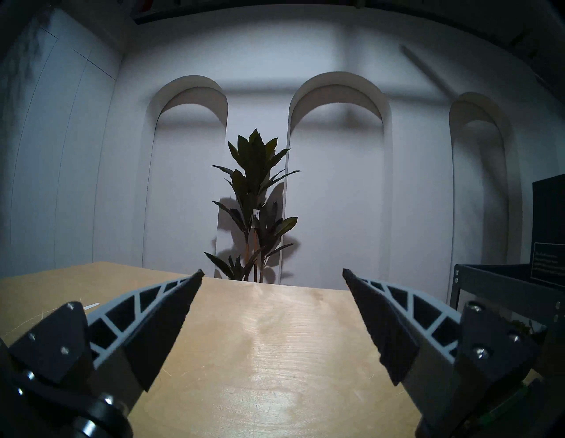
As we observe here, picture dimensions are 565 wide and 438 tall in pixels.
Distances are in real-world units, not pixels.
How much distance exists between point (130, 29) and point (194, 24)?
2.390 ft

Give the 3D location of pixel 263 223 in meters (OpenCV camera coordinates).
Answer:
(-0.096, 0.042, 1.499)

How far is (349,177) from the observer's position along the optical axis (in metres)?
1.734

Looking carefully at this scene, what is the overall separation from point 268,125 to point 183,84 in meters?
0.958

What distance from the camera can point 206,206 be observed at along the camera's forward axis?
183.7cm

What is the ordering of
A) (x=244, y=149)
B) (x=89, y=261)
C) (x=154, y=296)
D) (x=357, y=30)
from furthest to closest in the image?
(x=89, y=261) → (x=357, y=30) → (x=244, y=149) → (x=154, y=296)

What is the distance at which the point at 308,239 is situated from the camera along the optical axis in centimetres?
175.8

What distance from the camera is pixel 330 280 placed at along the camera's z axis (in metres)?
1.720

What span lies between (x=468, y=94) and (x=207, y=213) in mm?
2538

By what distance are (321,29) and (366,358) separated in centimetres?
227.2

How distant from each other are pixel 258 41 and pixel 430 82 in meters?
1.488

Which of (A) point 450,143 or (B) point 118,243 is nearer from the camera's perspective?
(A) point 450,143

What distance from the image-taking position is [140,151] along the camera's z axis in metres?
1.759

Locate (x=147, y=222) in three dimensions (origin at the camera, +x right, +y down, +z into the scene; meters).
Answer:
(-1.195, 0.050, 1.902)

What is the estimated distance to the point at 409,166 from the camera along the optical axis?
150.6 centimetres

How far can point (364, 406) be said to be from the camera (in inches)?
8.45

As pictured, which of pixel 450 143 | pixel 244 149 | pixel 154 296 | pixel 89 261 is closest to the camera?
pixel 154 296

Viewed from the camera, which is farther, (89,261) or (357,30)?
(89,261)

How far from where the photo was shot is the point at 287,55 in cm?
163.6

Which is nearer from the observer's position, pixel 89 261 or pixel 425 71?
pixel 425 71

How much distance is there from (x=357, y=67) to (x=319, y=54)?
1.089ft

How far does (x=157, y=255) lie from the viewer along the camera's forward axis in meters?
1.882

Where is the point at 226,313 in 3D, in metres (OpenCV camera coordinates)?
(-0.112, 0.214, 0.467)
